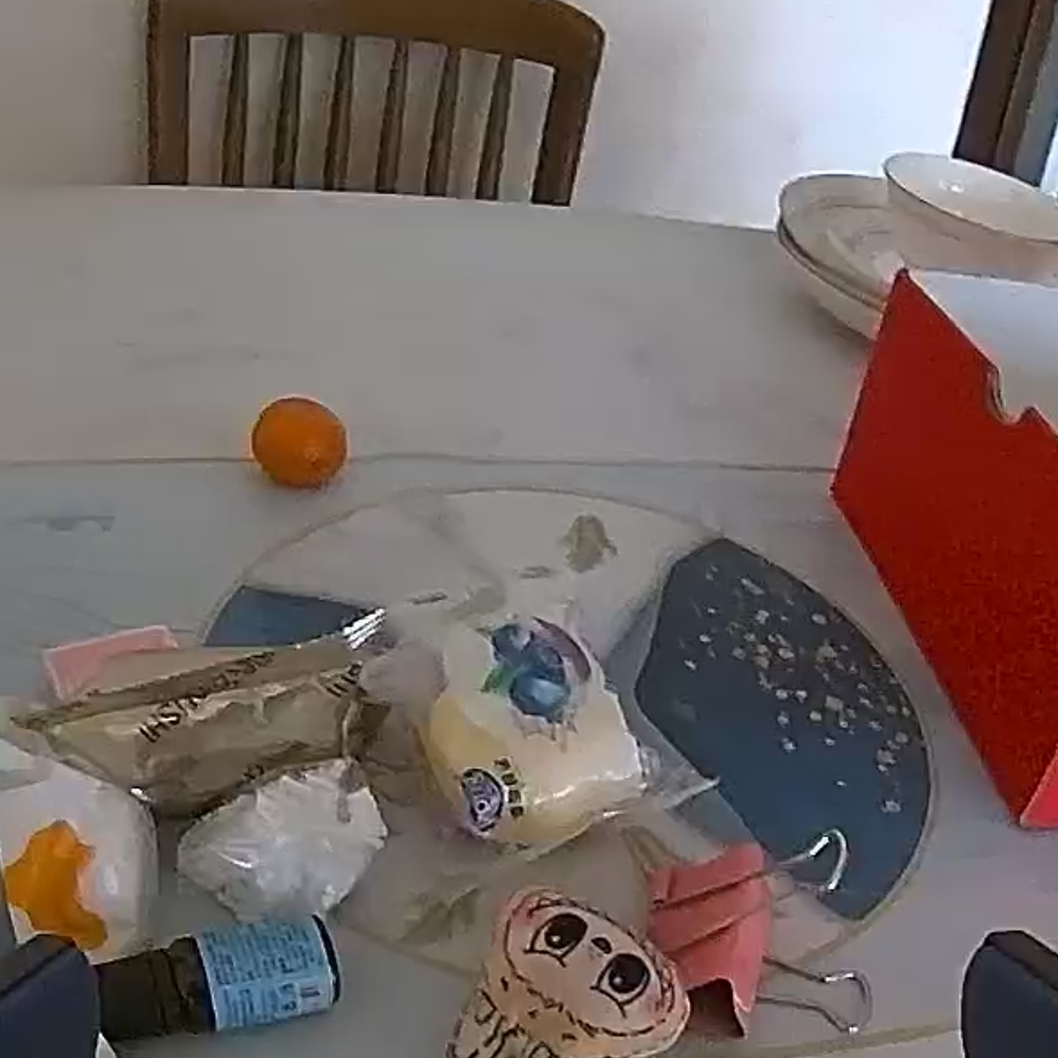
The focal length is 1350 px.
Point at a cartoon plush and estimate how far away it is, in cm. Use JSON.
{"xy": [570, 1003], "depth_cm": 31.0}
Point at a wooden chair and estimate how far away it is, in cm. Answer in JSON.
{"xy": [365, 78], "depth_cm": 128.1}
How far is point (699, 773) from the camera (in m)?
0.421
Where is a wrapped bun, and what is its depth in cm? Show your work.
Pixel: (527, 739)
Endpoints: (467, 618), (569, 839)
Span in the image = sqrt((569 - 467)**2 + (839 - 618)**2) = 243 px
True span ~ 7.0 cm
Depth = focal length * true span / span in the image = 1350 * 7.0 / 243 = 38.9 cm
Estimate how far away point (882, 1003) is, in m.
0.357
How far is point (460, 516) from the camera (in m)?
0.515
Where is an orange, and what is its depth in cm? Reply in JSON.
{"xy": [297, 442], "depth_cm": 50.0}
